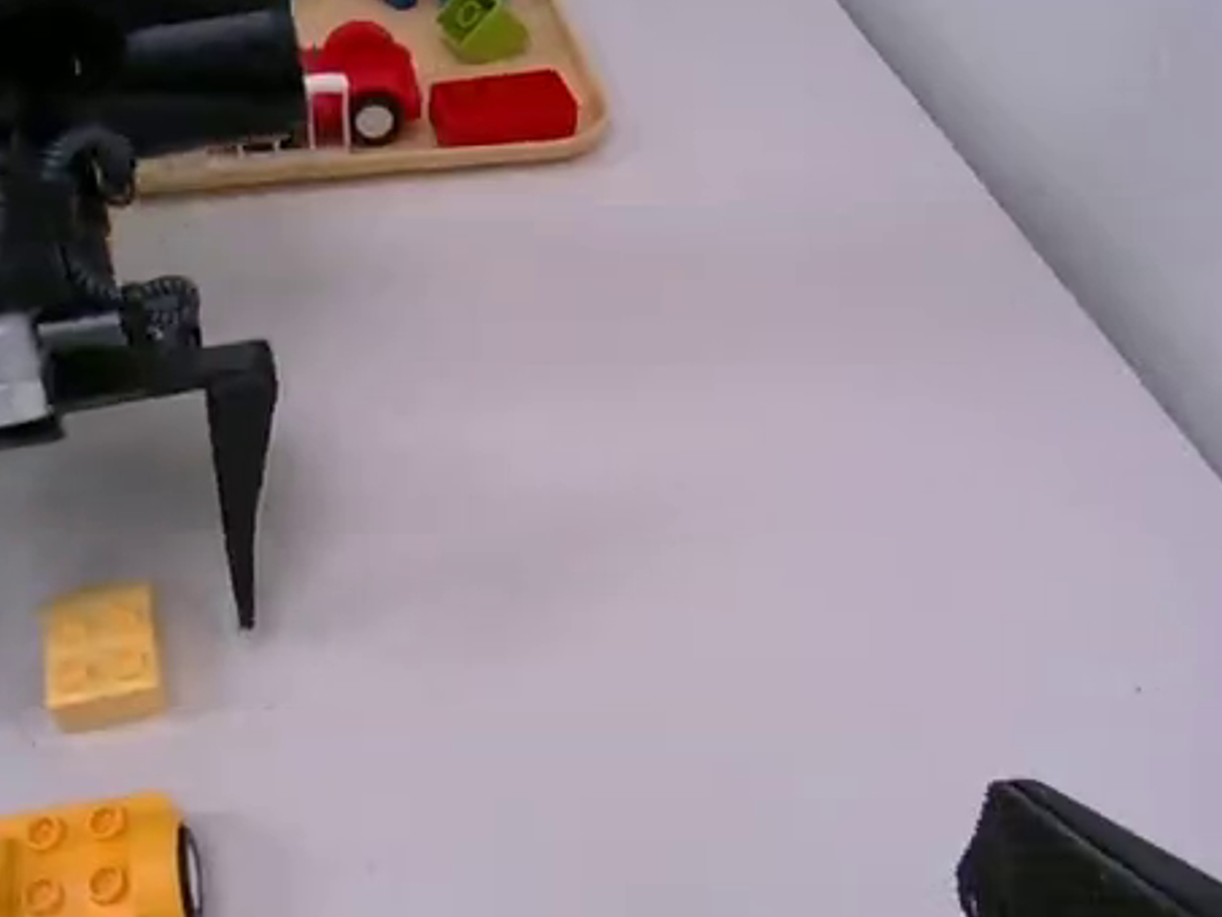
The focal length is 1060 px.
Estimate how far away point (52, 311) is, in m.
0.25
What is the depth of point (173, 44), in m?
0.30
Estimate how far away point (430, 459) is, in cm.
39.2
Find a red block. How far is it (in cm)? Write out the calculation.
Pixel: (497, 109)
Edge pixels: (430, 117), (575, 101)
Apparent span = √((575 − 430)² + (117 − 101)²) = 146 px
Physical span ≈ 6.9 cm
Depth = focal length × physical span / apparent span = 1060 × 6.9 / 146 = 50.1 cm
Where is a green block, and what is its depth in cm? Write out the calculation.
Pixel: (478, 28)
Edge pixels: (456, 54), (506, 5)
Apparent span = √((506 − 456)² + (54 − 5)²) = 70 px
Physical span ≈ 3.4 cm
Depth = focal length × physical span / apparent span = 1060 × 3.4 / 70 = 51.5 cm
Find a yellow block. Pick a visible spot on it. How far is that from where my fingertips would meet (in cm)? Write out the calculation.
Where the fingertips would meet: at (475, 848), depth ≈ 9.5 cm
Yellow block: at (101, 637), depth ≈ 31.7 cm
Ahead = object depth − fingertip depth = 31.7 − 9.5 = 22.2 cm
Right of the fingertips ≈ -11.1 cm
Down from the fingertips ≈ 1.8 cm
Distance = √(ahead² + right² + down²) = √(22.2² + (-11.1)² + 1.8²) = 24.9 cm
